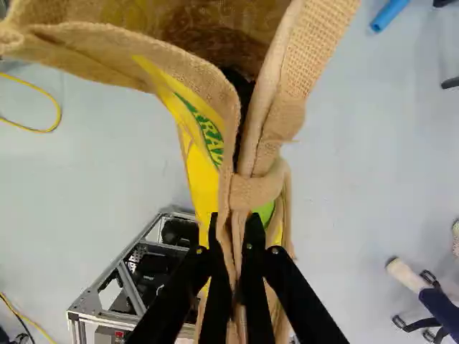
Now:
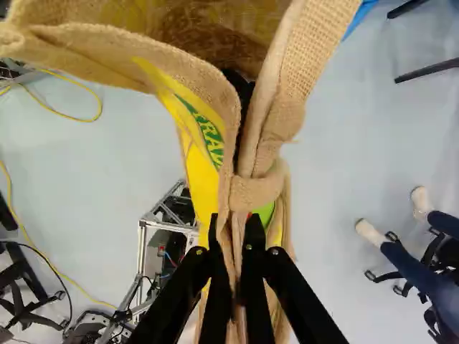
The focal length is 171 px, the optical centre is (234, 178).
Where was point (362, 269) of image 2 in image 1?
[390, 315]
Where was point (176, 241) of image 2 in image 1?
hidden
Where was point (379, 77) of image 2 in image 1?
[423, 81]
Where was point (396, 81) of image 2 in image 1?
[443, 86]
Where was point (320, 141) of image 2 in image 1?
[348, 161]
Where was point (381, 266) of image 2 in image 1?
[412, 311]
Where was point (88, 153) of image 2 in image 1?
[44, 172]
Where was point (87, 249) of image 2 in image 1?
[48, 290]
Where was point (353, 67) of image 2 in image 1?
[392, 67]
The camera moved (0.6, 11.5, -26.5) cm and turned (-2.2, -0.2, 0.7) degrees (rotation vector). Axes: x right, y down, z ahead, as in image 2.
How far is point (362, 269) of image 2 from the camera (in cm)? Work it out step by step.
In image 1: (390, 315)
Lens distortion: too large to triangulate
Depth ≈ 140.0 cm
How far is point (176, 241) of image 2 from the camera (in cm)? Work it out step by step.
In image 1: hidden, so can't triangulate
Depth ≈ 77.0 cm
